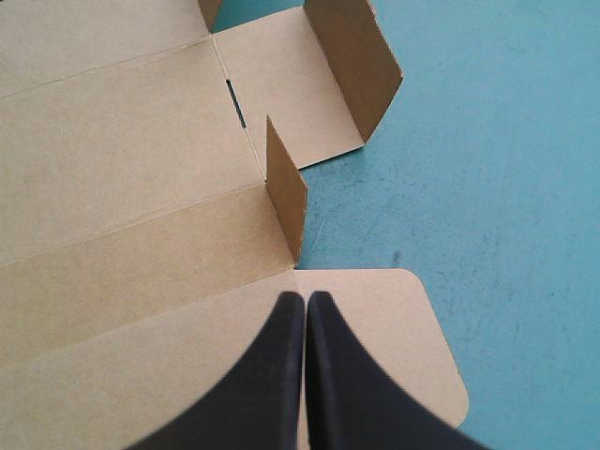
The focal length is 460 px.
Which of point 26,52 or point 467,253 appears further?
point 26,52

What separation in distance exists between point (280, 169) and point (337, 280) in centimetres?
11.1

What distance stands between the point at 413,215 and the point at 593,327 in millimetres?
170

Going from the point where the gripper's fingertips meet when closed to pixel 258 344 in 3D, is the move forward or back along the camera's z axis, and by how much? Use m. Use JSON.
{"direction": "back", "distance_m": 0.032}

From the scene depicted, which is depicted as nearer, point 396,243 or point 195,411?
point 195,411

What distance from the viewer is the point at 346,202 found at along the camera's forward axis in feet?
1.411

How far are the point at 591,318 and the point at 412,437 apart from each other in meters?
0.402

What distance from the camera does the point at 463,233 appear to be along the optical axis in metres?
0.416

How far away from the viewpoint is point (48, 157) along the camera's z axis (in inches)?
17.68

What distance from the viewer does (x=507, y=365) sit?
37.5cm

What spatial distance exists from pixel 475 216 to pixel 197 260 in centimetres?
25.4

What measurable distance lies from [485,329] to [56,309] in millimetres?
357

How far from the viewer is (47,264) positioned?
0.408 meters

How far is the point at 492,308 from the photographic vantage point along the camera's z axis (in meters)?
0.391

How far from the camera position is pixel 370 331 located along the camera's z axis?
386 millimetres

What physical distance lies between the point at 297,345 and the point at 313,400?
12 millimetres

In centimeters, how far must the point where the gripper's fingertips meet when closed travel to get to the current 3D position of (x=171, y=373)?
29.0

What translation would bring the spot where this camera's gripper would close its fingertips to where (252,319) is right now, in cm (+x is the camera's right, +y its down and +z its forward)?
(-4.0, 6.5, 26.7)

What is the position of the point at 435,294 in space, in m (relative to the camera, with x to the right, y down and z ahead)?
(0.117, 0.079, 0.397)

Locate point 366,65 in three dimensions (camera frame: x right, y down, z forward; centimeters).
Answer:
(5.8, -12.0, 40.4)

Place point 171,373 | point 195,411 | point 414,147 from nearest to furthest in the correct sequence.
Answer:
point 195,411
point 171,373
point 414,147

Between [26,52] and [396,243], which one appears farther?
[26,52]

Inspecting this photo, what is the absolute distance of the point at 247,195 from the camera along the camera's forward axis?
17.10 inches

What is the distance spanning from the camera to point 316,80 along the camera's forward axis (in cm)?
48.2

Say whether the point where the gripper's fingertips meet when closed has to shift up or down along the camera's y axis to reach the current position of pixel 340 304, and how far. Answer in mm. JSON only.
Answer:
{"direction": "down", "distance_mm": 54}

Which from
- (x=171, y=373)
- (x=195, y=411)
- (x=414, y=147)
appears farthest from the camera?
(x=414, y=147)

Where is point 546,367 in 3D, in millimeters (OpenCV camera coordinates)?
(198, 132, 374)
